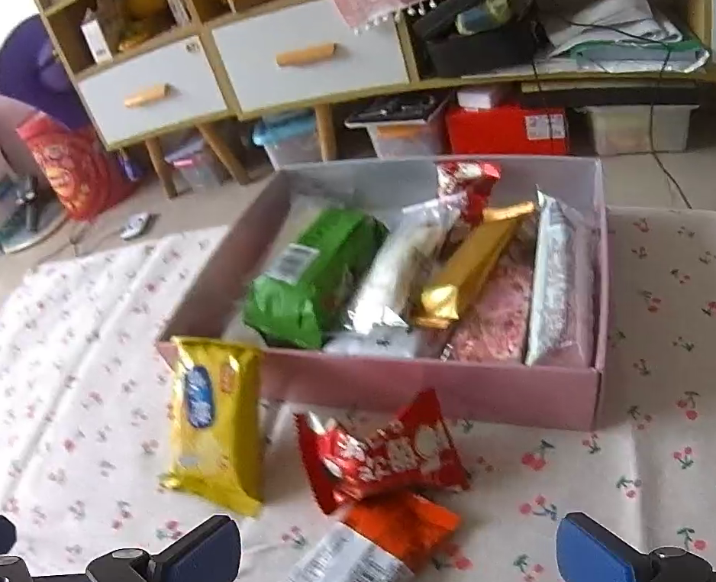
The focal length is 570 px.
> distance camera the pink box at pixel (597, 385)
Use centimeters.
The pink box at pixel (597, 385) sits about 23.7 cm away.
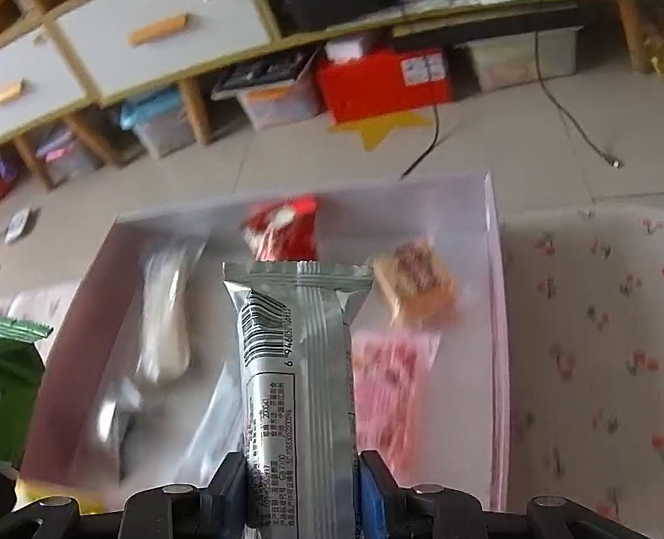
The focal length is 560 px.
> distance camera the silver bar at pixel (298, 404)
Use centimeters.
The silver bar at pixel (298, 404) sits about 13.3 cm away.
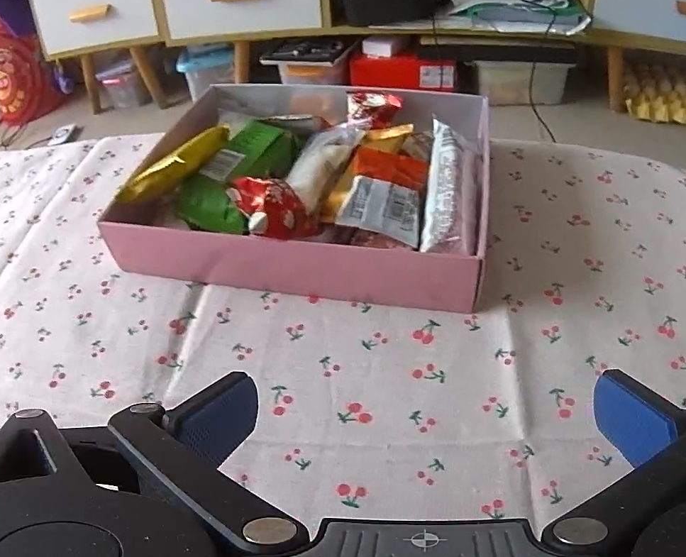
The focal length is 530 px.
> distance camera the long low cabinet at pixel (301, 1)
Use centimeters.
The long low cabinet at pixel (301, 1) sits about 97.7 cm away.
